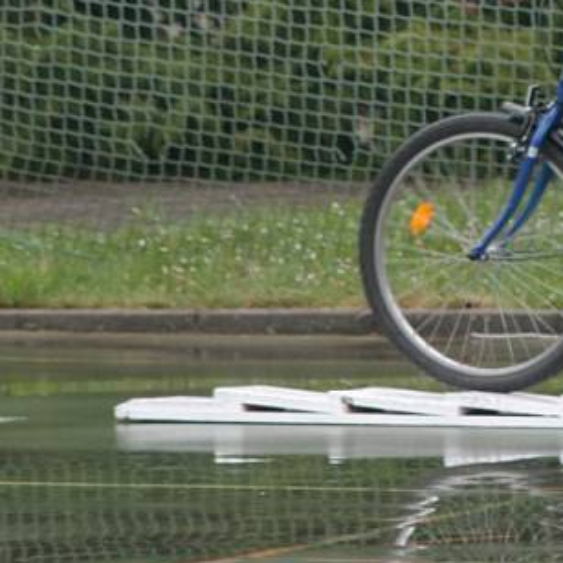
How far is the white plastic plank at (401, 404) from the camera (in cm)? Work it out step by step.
Opposite edges: (341, 397), (457, 406)
Physical size ≈ 32.0 cm
Apparent size = √((457 − 341)² + (406 − 397)²) = 116 px
Focal length ≈ 6370 px
Depth = focal length × physical size / apparent size = 6370 × 32.0 / 116 = 1757.2 cm
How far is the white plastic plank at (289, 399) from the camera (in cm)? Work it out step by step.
Opposite edges: (211, 395), (347, 406)
Physical size ≈ 37.6 cm
Apparent size = √((347 − 211)² + (406 − 395)²) = 136 px
Depth = focal length × physical size / apparent size = 6370 × 37.6 / 136 = 1761.1 cm
